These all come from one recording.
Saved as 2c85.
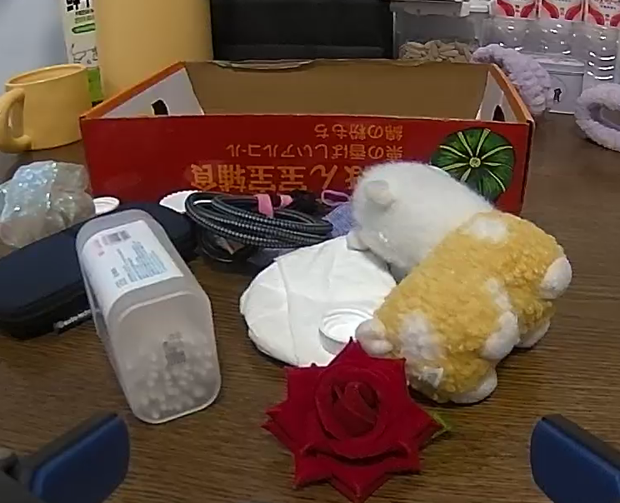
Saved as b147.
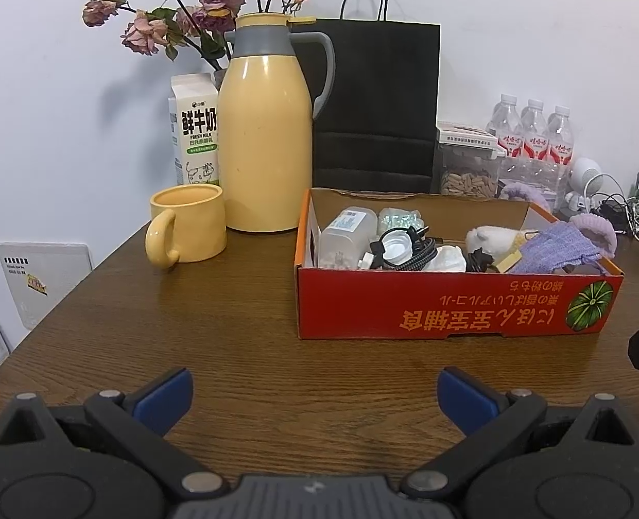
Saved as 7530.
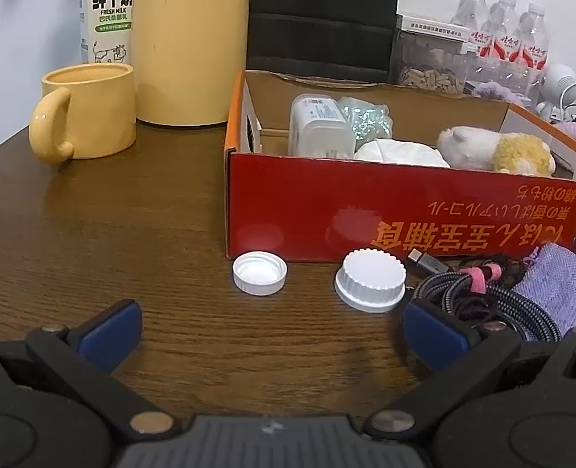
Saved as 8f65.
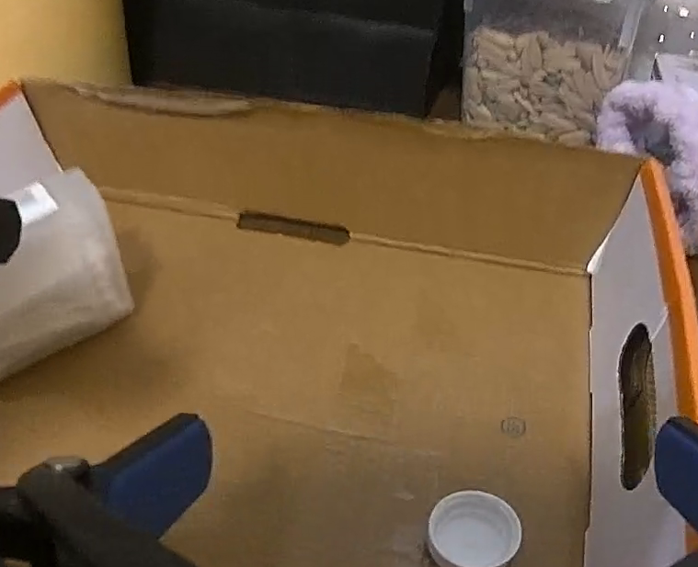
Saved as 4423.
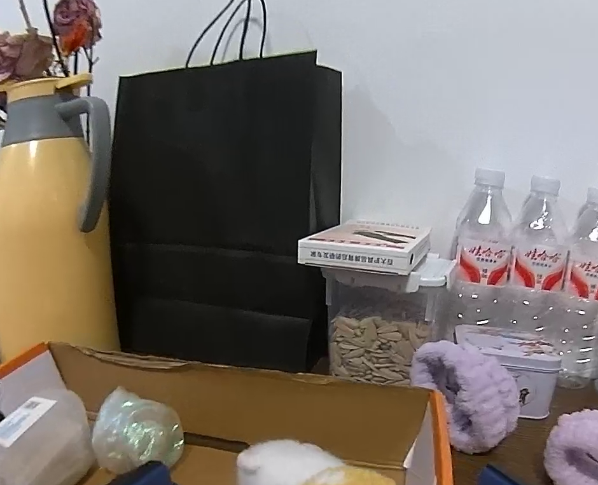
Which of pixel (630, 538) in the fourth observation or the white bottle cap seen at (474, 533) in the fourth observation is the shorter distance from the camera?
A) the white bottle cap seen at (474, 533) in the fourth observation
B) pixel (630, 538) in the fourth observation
B
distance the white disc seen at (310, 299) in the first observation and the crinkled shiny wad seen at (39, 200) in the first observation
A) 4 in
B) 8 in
B
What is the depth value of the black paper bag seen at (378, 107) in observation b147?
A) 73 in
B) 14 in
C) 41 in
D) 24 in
D
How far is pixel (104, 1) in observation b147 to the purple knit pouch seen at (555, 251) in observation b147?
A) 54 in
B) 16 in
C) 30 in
C
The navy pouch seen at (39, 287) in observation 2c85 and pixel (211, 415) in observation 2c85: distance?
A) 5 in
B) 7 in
A
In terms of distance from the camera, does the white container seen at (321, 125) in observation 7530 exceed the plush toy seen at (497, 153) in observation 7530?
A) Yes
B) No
B
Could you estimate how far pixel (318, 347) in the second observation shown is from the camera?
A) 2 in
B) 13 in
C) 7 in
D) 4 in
B
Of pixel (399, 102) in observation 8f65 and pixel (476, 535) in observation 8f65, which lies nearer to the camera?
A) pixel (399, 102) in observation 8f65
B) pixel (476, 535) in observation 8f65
B
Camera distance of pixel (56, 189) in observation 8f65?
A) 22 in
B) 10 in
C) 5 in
B
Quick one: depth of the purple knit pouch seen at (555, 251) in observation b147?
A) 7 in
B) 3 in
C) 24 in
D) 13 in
D
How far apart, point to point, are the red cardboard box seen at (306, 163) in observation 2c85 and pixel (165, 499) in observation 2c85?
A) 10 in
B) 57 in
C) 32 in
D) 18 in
A
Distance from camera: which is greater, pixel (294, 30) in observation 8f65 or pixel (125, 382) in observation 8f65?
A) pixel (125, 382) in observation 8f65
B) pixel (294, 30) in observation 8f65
B
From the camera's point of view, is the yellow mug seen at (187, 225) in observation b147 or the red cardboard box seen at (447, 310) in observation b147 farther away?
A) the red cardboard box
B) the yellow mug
B
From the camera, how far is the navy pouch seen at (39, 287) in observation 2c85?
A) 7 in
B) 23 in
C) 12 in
C
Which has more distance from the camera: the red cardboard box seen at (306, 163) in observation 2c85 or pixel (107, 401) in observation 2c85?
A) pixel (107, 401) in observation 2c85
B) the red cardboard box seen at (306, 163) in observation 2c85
B
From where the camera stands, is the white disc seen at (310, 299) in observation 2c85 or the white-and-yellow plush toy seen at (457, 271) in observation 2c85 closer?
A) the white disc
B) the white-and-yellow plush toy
B
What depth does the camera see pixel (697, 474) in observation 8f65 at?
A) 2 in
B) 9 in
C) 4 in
C
